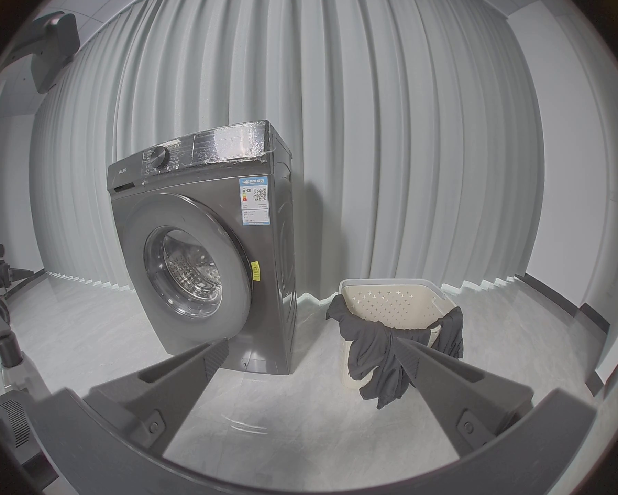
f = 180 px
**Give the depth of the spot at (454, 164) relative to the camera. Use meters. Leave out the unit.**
0.833

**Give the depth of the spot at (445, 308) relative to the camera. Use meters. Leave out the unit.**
0.504

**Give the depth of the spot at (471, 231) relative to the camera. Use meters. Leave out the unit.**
0.964

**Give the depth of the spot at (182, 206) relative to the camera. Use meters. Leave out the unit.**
0.357

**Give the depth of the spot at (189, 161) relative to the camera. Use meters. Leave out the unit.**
0.356

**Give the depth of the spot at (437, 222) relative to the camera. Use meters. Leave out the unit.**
0.986

